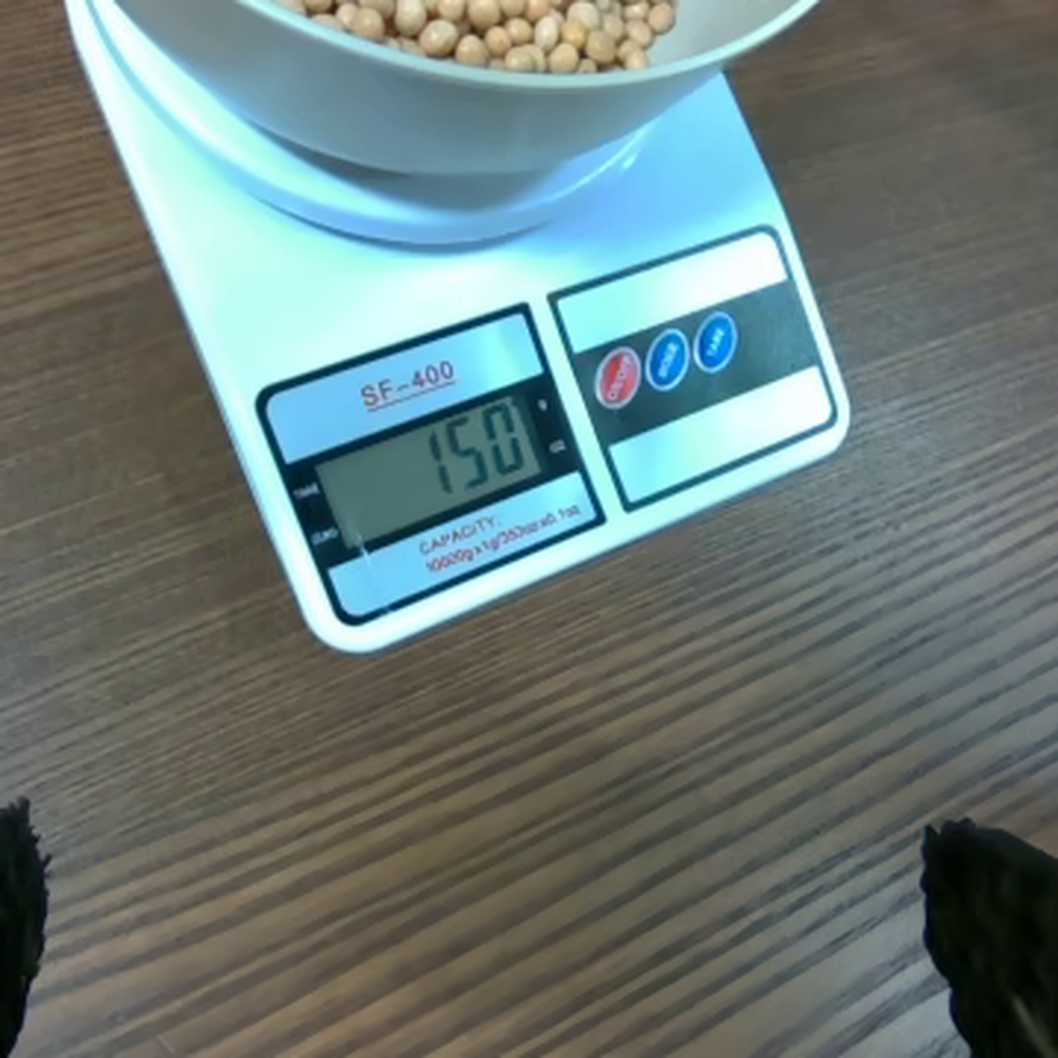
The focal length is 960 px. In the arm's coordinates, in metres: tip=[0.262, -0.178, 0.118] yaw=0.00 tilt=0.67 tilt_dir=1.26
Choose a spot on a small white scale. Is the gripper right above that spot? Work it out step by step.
Small white scale: at (445, 442)
Going straight down, the gripper lands at: (369, 776)
Error right in the image ≈ 0.012 m
Error up in the image ≈ 0.076 m
Image right, in the arm's axes = (cos(yaw), sin(yaw)) = (cos(0.00), sin(0.00)) = (1.000, 0.000)
Image up, in the arm's axes = (-sin(yaw), cos(yaw)) = (0.000, 1.000)
Move = error right * image right + error up * image up = 0.012 * (1.000, 0.000) + 0.076 * (0.000, 1.000) = (0.012, 0.076) m
New position = tip + move = (0.262, -0.178) + (0.012, 0.076) = (0.274, -0.102) m
Length of the move = sqrt(0.012^2 + 0.076^2) = 0.077 m
Lined up (within 0.02 m)? 0.077 >= 0.02, so no
